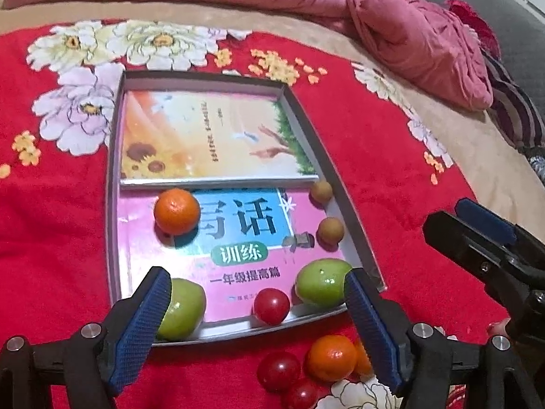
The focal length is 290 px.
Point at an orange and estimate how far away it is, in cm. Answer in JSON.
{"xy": [176, 207], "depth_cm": 22.3}
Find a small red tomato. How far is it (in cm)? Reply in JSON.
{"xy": [278, 371], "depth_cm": 18.7}
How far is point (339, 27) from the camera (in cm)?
70.9
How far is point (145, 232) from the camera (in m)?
0.231
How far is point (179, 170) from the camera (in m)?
0.264
